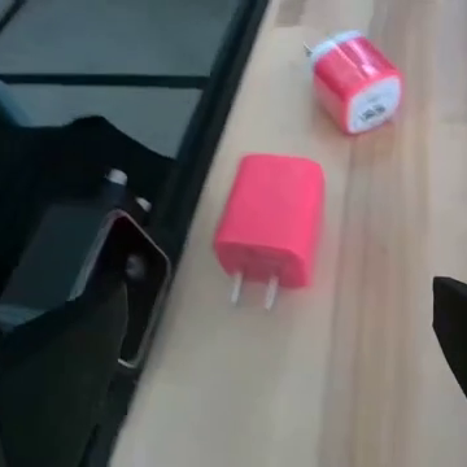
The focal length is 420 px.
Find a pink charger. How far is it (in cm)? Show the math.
Position in the image: (357, 75)
Edges: (337, 36), (376, 126)
Size in pixels = √((376 - 337)² + (126 - 36)²) = 98 px
Actual size ≈ 4.3 cm
Distance = focal length · actual size / size in pixels = 420 · 4.3 / 98 = 18.4 cm
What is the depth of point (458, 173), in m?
0.17
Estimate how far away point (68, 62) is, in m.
1.35
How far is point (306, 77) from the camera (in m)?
0.22
